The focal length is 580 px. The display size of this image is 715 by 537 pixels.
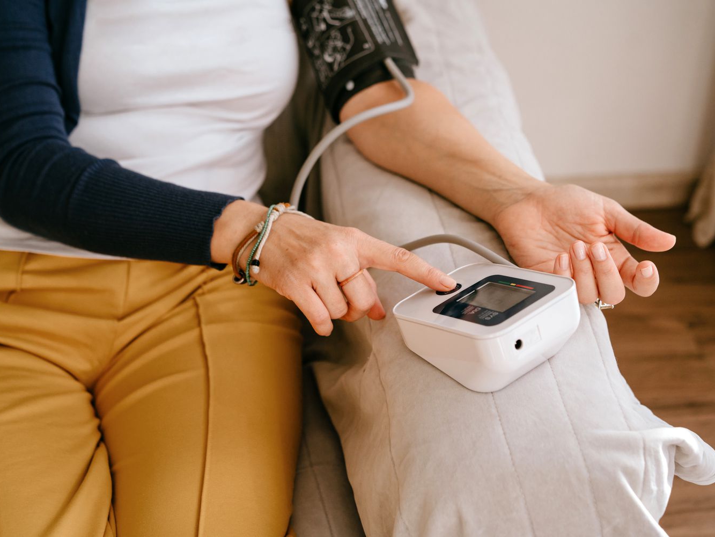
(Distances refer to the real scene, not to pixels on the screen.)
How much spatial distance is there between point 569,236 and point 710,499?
2.31ft

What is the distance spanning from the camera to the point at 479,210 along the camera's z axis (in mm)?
698

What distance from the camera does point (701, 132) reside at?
160 cm

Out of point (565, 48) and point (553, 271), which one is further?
point (565, 48)

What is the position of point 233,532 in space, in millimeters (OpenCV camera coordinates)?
(-123, 263, 582)

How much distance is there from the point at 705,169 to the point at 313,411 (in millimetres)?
1411

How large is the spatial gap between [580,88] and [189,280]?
47.7 inches

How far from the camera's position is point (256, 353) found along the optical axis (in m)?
0.73

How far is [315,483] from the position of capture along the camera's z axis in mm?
686

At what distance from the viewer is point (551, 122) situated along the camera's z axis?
159 cm

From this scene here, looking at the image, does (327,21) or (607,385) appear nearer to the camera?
(607,385)

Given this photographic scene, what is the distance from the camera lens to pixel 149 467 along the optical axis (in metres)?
0.62

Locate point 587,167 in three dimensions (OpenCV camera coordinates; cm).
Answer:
(66, -29, 166)

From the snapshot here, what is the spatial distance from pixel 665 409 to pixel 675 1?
3.21 feet

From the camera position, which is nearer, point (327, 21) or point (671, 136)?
point (327, 21)

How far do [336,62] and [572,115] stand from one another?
37.7 inches

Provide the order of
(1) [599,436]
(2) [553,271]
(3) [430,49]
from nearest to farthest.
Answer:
(1) [599,436] < (2) [553,271] < (3) [430,49]

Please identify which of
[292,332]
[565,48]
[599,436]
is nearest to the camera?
[599,436]

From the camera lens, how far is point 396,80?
33.3 inches

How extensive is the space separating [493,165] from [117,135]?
0.49 m

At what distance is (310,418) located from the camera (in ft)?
2.54

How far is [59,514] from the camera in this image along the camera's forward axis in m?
0.57

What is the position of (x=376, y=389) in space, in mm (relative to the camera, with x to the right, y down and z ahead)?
(19, 123, 592)
